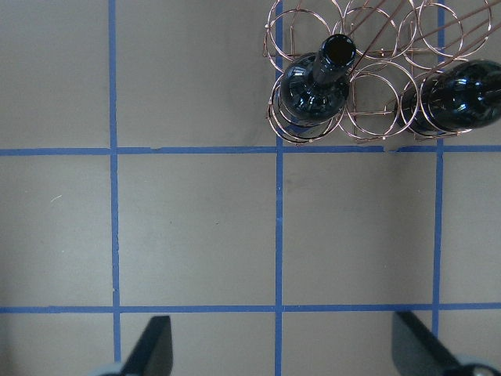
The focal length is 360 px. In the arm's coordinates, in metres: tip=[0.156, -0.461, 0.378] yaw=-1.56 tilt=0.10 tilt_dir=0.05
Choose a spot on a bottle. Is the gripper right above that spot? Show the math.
Bottle: pixel (315, 82)
Spot straight below the gripper: (262, 227)
Gap right in the image ≈ 0.048 m
Gap up in the image ≈ 0.157 m
Image right, in the arm's axes = (cos(yaw), sin(yaw)) = (cos(-1.56), sin(-1.56)) = (0.011, -1.000)
Image up, in the arm's axes = (-sin(yaw), cos(yaw)) = (1.000, 0.011)
Move = gap right · image right + gap up · image up = 0.048 · (0.011, -1.000) + 0.157 · (1.000, 0.011) = (0.158, -0.046) m
Goal = tip + move = (0.156, -0.461) + (0.158, -0.046) = (0.314, -0.507) m
Distance to move = √(0.158² + (-0.046)²) = 0.165 m
Lined up (within 0.02 m)? 0.165 ≥ 0.02, so no
